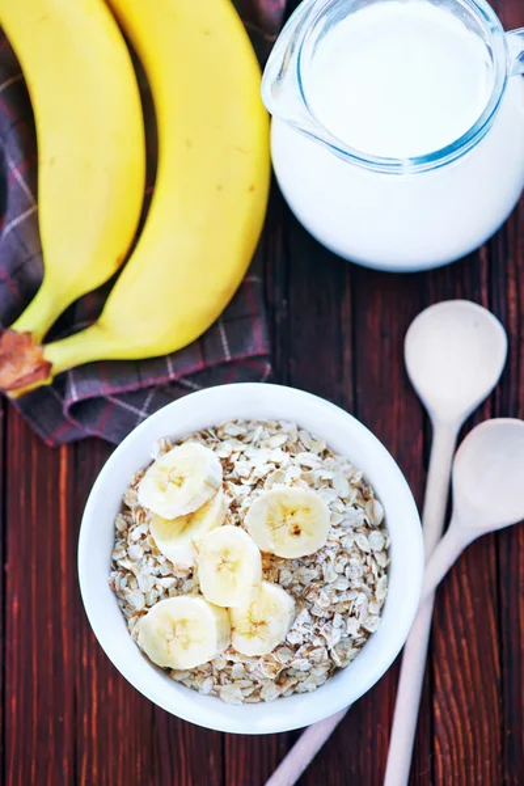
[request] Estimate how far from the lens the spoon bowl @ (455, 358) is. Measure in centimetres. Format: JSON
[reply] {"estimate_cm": 62.6}
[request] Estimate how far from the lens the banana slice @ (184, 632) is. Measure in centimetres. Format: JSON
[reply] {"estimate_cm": 54.7}
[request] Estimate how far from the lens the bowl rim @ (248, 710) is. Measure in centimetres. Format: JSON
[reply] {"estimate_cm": 56.5}
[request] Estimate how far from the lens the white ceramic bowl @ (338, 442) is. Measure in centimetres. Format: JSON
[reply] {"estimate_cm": 59.0}
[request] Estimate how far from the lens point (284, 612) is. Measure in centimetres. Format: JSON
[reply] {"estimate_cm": 54.3}
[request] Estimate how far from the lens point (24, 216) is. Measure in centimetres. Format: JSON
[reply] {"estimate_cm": 63.0}
